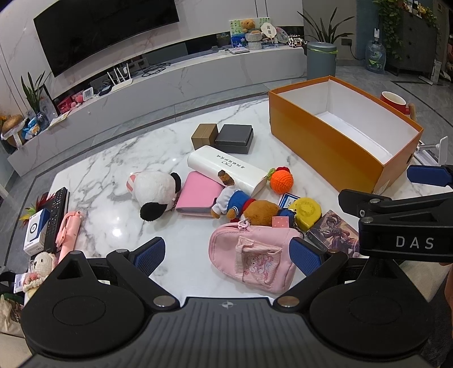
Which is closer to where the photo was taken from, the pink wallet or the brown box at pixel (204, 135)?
the pink wallet

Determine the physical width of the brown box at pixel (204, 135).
6 cm

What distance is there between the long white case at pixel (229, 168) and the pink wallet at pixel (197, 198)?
8 cm

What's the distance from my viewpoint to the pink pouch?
25 cm

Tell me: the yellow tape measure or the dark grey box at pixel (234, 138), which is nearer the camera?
the yellow tape measure

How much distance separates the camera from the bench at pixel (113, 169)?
48 cm

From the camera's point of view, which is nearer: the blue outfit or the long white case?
the blue outfit

